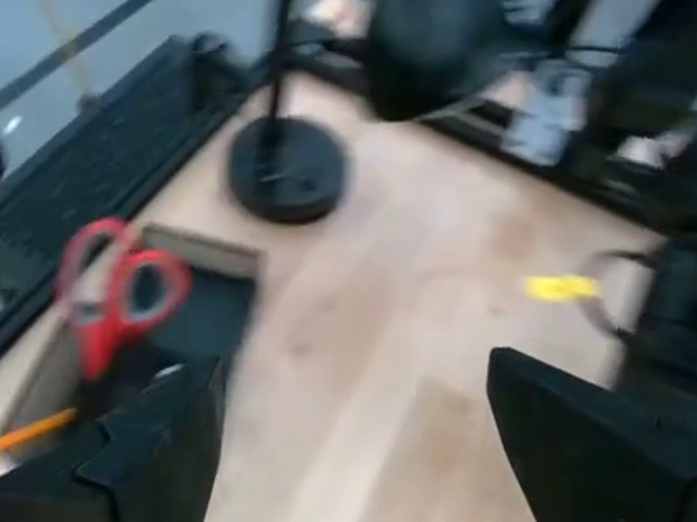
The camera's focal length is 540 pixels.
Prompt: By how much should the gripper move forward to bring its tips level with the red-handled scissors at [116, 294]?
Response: ~22.8 cm.

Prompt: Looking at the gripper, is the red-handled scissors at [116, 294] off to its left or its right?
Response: Left.

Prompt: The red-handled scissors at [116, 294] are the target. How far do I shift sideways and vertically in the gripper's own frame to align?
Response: Left 13.5 cm, down 7.7 cm.

